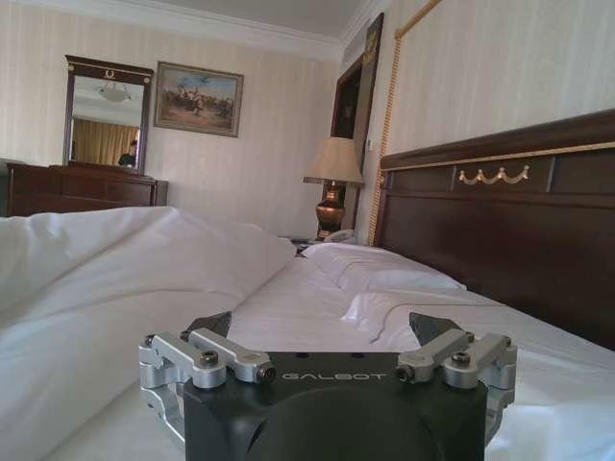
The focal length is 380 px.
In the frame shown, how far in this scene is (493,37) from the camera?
4.655ft

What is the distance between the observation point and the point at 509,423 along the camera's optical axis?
1.677 ft

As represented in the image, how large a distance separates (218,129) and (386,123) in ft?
6.383

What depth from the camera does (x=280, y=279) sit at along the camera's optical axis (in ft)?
4.858

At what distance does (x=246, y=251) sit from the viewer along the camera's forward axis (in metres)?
1.066

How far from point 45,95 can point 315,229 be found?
2856mm

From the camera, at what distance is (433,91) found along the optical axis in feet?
6.031

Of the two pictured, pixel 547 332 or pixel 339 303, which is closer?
pixel 547 332

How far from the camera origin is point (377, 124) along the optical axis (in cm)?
255.2

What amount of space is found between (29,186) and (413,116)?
304.5cm

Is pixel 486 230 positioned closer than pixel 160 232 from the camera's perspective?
No

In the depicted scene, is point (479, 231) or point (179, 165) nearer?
point (479, 231)

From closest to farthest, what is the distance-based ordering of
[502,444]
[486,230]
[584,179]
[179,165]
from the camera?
[502,444], [584,179], [486,230], [179,165]

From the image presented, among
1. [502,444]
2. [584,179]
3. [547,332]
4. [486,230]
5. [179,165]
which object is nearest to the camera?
[502,444]

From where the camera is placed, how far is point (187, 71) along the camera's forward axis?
3.610 metres

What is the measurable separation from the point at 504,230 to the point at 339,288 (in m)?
0.606

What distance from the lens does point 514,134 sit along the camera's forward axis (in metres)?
1.156

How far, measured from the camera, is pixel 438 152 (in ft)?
5.250

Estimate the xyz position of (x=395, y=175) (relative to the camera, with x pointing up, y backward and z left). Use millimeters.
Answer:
(317, -2077, -504)

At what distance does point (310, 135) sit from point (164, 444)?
11.990 feet

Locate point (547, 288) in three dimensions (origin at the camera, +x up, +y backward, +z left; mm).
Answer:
(-153, -1017, -663)

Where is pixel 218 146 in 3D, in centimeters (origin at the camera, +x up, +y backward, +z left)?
(86.2, -375.2, 85.3)

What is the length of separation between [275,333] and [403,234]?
3.919ft
